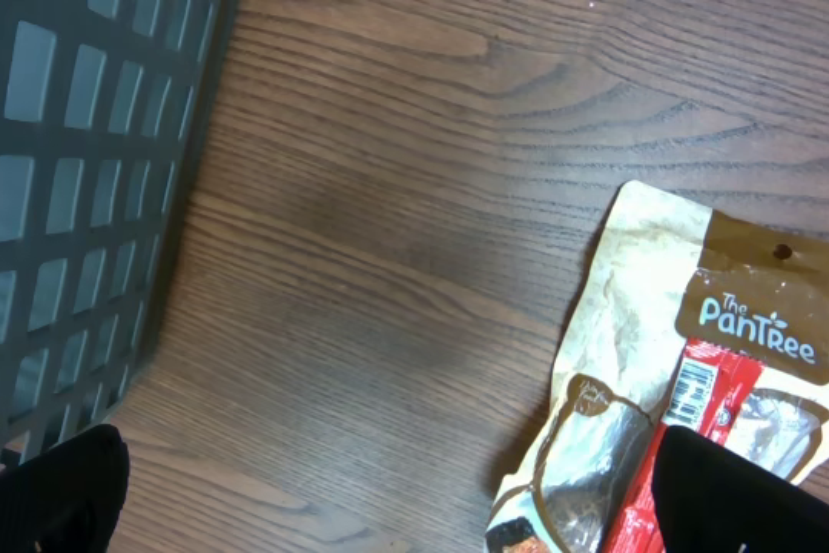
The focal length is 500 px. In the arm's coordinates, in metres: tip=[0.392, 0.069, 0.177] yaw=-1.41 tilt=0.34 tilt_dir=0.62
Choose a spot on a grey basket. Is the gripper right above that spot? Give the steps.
Grey basket: at (51, 91)
Spot straight below the gripper: (432, 291)
Error right in the image ≈ -0.101 m
Error up in the image ≈ 0.077 m
Image right, in the arm's axes = (cos(yaw), sin(yaw)) = (cos(-1.41), sin(-1.41)) = (0.160, -0.987)
Image up, in the arm's axes = (-sin(yaw), cos(yaw)) = (0.987, 0.160)
Move = error right · image right + error up · image up = -0.101 · (0.160, -0.987) + 0.077 · (0.987, 0.160) = (0.060, 0.112) m
Target = tip + move = (0.392, 0.069) + (0.060, 0.112) = (0.452, 0.181) m
Distance to move = √(0.060² + 0.112²) = 0.127 m
Lined up (within 0.02 m)? 0.127 ≥ 0.02, so no
